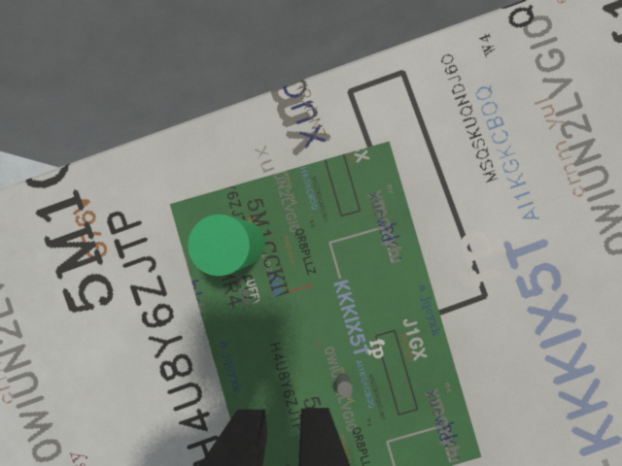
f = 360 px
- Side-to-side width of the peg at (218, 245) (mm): 23
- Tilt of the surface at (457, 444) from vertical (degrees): 90
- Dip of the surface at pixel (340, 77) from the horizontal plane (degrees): 0
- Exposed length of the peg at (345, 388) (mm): 11
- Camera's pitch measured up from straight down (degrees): 1
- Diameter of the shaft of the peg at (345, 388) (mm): 7
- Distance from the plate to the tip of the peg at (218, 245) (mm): 44
